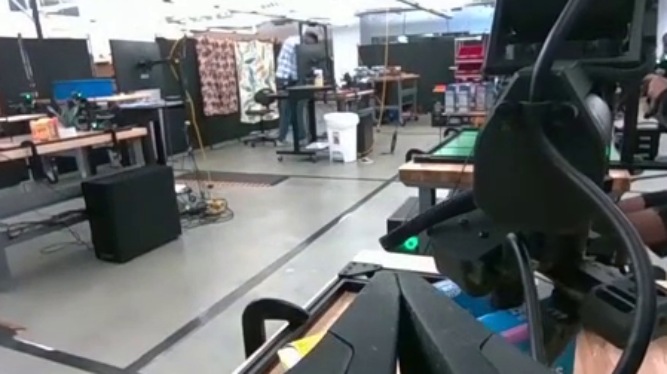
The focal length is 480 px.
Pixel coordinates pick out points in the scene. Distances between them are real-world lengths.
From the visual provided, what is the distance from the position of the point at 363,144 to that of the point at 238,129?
1584 mm

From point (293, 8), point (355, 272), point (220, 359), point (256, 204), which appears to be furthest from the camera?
point (293, 8)

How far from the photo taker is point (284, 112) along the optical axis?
6067mm

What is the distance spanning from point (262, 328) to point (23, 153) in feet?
9.467

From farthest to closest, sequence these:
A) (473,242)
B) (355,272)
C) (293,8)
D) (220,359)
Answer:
(293,8) → (220,359) → (355,272) → (473,242)

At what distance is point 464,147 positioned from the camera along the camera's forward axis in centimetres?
208.9

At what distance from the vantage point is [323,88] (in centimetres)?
570.7

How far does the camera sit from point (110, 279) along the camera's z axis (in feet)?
10.273

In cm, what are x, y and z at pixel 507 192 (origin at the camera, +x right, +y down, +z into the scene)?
(8.5, 0.3, 23.0)

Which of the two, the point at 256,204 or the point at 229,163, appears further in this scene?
the point at 229,163

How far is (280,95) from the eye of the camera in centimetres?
560.7

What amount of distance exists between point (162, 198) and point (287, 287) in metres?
1.382

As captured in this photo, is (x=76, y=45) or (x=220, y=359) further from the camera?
(x=76, y=45)

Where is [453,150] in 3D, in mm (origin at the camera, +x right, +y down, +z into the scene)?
(522, -156, 2070)

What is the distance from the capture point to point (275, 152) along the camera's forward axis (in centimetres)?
644.2

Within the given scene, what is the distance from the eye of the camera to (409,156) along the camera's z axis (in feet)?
6.571

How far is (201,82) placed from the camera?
17.585 ft

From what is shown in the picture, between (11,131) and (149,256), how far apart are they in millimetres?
1290

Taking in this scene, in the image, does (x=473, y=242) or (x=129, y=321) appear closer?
(x=473, y=242)

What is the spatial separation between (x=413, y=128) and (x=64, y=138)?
12.646 feet

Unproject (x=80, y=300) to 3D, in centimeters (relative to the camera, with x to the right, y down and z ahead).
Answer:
(-148.6, 67.2, 286.3)

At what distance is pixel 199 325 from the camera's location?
246.6 cm

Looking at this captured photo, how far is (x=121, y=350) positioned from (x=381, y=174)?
11.509 feet
